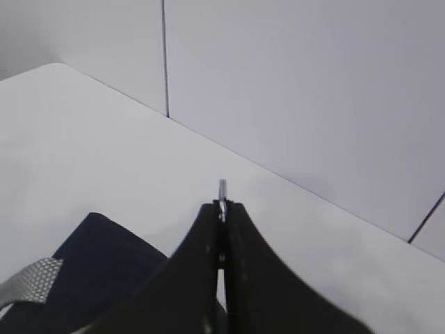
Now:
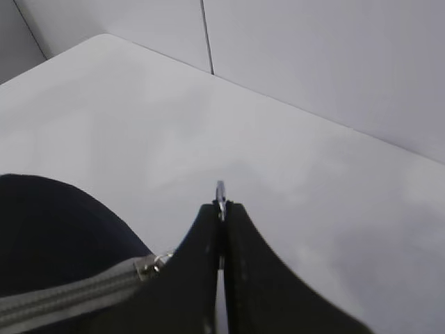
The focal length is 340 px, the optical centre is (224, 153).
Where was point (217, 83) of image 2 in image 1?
[171, 125]
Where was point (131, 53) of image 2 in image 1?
[85, 86]
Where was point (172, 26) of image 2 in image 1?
[132, 68]
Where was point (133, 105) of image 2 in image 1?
[85, 139]
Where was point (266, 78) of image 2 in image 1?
[219, 128]
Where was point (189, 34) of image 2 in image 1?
[149, 78]
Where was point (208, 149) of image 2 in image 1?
[161, 190]
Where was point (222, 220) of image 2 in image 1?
on the gripper
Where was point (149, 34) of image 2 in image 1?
[107, 71]
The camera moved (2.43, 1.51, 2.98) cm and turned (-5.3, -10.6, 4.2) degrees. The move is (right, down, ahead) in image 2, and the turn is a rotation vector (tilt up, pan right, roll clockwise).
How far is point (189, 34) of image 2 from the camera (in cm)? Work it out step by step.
In image 1: (149, 78)
Lens distortion: small
Corrected for the turn = (149, 78) rotated by (5.3, 10.6, -4.2) degrees = (206, 50)
Parallax in x = 206 − 189 = 17 px
Pixels from centre = 206 − 224 = -18 px
Depth = (focal length × move right − pixels from centre × move ahead) / parallax = (340 × 2.43 − (-18) × 2.98) / 17 = (826.2 − (-53.64)) / 17 = 879.84 / 17 = 51.8 cm
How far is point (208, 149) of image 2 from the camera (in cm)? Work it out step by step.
In image 1: (161, 190)
Lens distortion: small
Corrected for the turn = (161, 190) rotated by (5.3, 10.6, -4.2) degrees = (226, 160)
Parallax in x = 226 − 208 = 18 px
Pixels from centre = 226 − 224 = 2 px
Depth = (focal length × move right − pixels from centre × move ahead) / parallax = (340 × 2.43 − 2 × 2.98) / 18 = (826.2 − 5.96) / 18 = 820.24 / 18 = 45.6 cm
